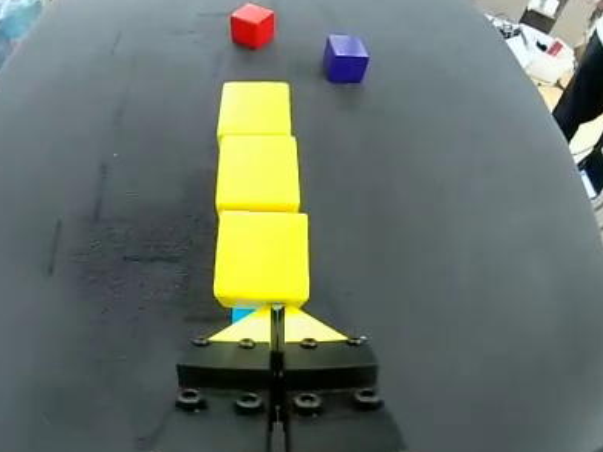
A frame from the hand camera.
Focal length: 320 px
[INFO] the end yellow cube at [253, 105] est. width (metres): 0.030
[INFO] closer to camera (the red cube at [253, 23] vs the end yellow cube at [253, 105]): end yellow cube
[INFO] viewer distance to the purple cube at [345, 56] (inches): 9.8
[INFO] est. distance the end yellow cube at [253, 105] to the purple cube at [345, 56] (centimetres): 14.9
